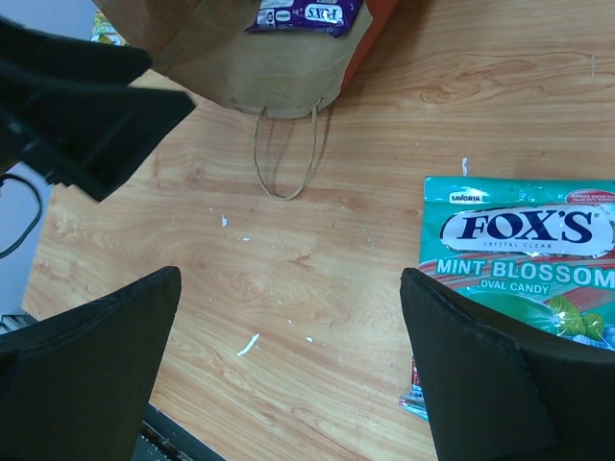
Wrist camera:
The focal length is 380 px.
Question: To make space for a caption beside the purple packet seen at column 330, row 16, away from the teal packet seen at column 524, row 247, should the image be padded on the right or left edge?
Answer: Left

Question: With the camera turning leftward, would whatever is at the centre of the current view leave the shot earlier or later than the teal packet seen at column 524, row 247?
Answer: Later

